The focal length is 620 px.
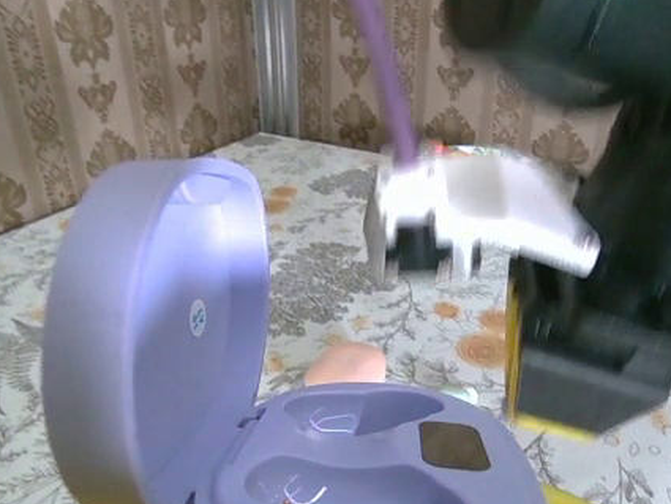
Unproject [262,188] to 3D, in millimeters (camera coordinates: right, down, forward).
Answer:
(-79, -68, 686)

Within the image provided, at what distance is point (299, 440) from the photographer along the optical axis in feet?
0.25

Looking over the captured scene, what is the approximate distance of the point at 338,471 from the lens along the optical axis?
7.0 cm

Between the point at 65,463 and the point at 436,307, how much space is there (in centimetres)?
41.9

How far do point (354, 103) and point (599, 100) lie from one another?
0.72 meters

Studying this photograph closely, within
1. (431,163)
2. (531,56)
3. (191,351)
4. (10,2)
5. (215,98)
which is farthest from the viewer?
(215,98)

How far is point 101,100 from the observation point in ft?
2.19

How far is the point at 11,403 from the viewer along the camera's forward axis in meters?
0.37

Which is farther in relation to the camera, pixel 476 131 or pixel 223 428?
pixel 476 131

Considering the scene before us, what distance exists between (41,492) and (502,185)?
26.6 centimetres

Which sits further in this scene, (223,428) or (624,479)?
(624,479)

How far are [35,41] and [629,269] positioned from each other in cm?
58.0

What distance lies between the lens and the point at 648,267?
19.3 cm

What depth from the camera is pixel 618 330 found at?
0.18 meters

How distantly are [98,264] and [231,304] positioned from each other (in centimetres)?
4.3

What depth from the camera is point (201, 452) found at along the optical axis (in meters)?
0.07

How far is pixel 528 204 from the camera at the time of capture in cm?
20.8

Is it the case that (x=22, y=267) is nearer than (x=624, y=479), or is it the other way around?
(x=624, y=479)

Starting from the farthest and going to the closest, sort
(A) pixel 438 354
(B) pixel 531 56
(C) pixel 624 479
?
(A) pixel 438 354 > (C) pixel 624 479 > (B) pixel 531 56

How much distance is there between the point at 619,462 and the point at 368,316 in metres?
0.20

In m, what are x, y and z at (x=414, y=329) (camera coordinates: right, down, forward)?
(0.057, 0.055, 0.435)

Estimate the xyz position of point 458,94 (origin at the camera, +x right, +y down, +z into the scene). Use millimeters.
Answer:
(154, -195, 772)

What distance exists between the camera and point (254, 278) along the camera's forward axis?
0.10 metres
